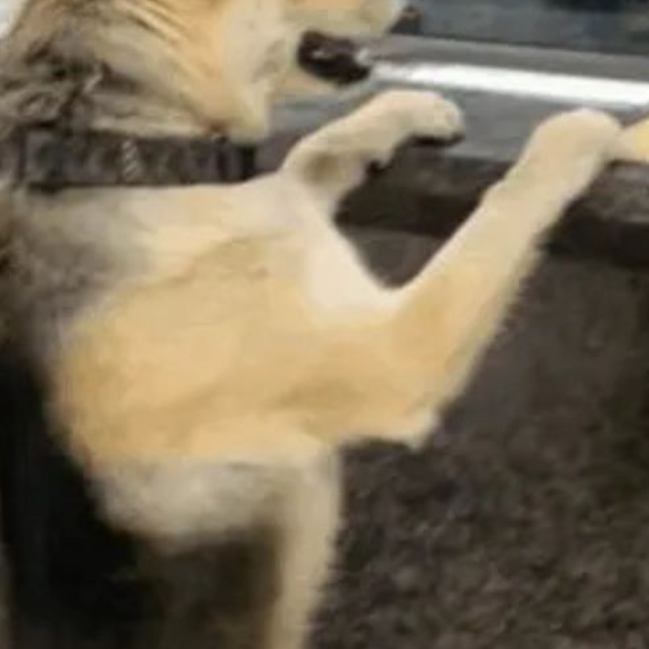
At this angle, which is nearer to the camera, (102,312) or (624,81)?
(102,312)

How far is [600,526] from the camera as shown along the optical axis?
194 cm

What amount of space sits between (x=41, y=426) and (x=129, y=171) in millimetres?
224

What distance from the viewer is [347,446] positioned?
72.8 inches

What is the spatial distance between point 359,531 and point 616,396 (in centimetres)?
37

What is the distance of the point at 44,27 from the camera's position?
161 centimetres

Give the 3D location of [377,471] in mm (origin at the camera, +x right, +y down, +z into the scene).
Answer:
(59, 162, 2087)

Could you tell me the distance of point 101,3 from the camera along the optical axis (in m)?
1.60

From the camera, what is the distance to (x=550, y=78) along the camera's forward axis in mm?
2026

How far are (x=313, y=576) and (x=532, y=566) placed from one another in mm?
356

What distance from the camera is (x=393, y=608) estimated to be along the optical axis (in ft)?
6.95

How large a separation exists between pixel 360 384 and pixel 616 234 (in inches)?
14.9

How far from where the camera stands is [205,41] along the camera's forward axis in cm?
162

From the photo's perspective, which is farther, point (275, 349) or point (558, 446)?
point (558, 446)

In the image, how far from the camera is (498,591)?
2.03m

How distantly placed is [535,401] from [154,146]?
0.56 m

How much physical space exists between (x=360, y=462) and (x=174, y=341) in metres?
0.56

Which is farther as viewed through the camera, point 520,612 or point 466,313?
point 520,612

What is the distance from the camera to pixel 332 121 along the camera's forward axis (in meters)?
1.81

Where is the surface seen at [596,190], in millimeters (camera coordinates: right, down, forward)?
(231, -114, 1602)

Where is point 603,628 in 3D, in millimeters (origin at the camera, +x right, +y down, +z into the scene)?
(292, 319, 1967)
